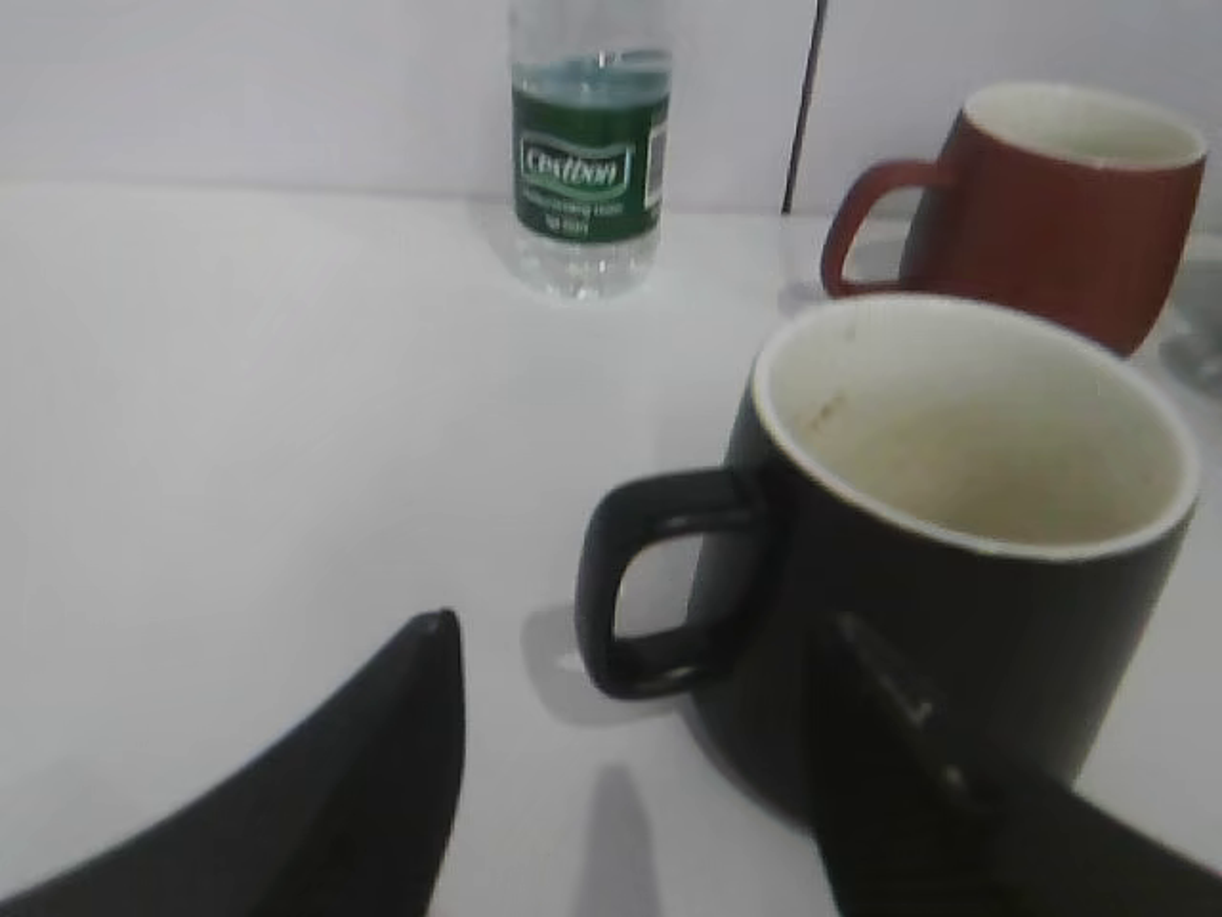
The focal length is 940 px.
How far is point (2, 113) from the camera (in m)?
0.42
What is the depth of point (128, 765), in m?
0.20
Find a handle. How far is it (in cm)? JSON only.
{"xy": [663, 507], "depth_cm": 17.1}
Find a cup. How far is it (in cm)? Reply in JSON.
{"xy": [1054, 214], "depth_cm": 30.0}
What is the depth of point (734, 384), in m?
0.33
